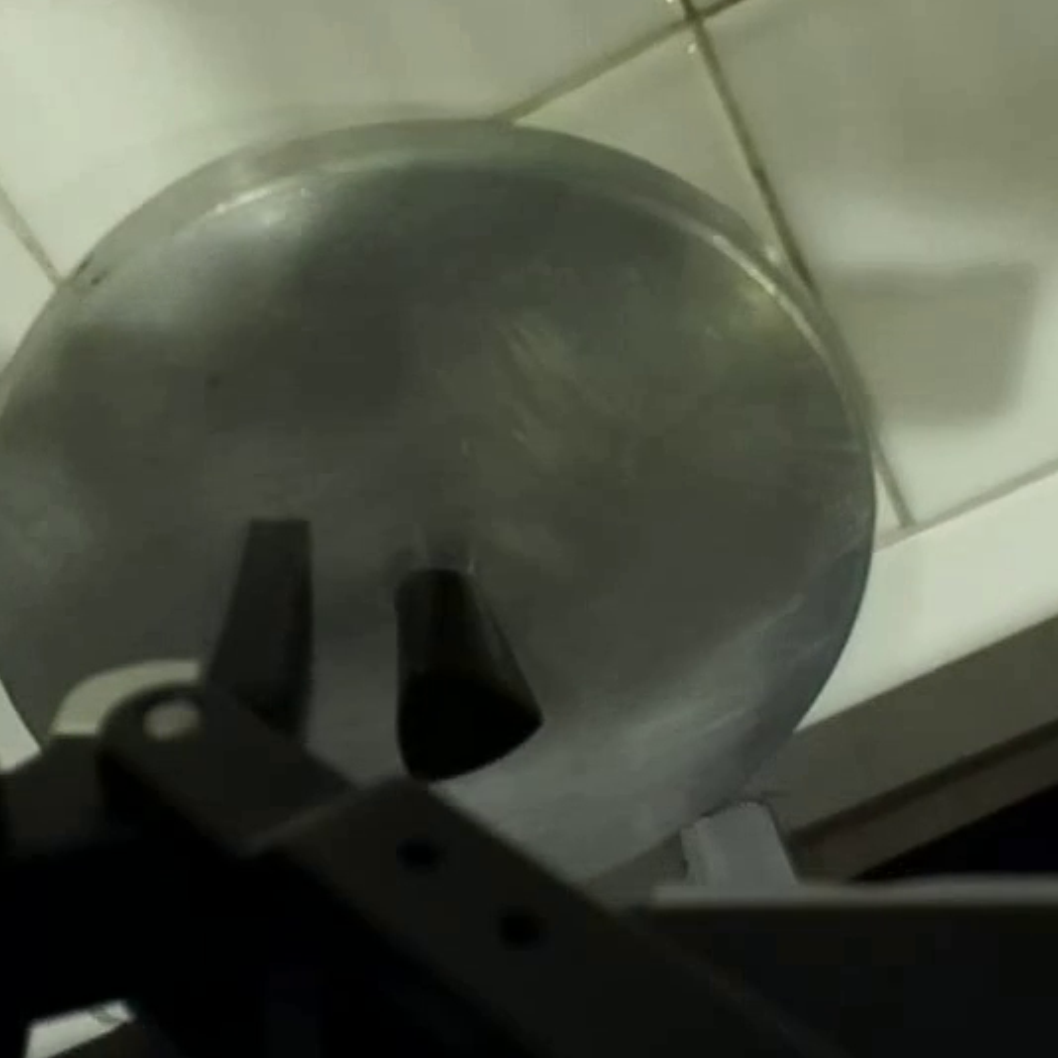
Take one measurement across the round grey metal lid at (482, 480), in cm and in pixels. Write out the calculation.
Physical size ≈ 14.4 cm
Edge pixels: (16, 356), (862, 582)
Size in pixels = sqrt((862 - 16)^2 + (582 - 356)^2) = 876 px
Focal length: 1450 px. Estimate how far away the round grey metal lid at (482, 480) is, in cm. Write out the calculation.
Depth = focal length * physical size / size in pixels = 1450 * 14.4 / 876 = 23.8 cm
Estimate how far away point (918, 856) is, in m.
1.621
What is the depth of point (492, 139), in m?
0.214
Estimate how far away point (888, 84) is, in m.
0.233
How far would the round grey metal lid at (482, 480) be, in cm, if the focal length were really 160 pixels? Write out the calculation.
Depth = focal length * physical size / size in pixels = 160 * 14.4 / 876 = 2.6 cm
